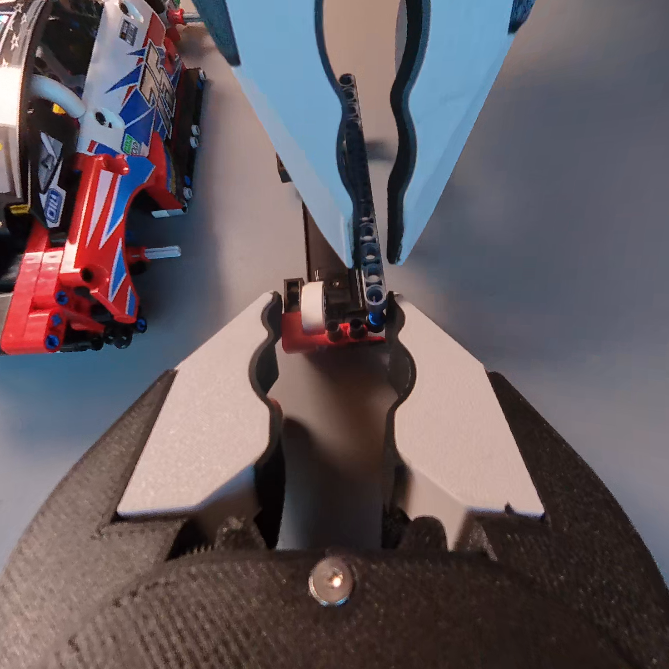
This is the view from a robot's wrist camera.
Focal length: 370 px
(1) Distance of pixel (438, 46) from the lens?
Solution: I'd say 0.083 metres.
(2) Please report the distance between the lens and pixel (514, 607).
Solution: 0.048 metres or so.
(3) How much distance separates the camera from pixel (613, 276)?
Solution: I'd say 0.151 metres.
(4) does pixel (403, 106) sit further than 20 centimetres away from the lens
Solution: No
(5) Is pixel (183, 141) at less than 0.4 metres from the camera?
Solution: Yes
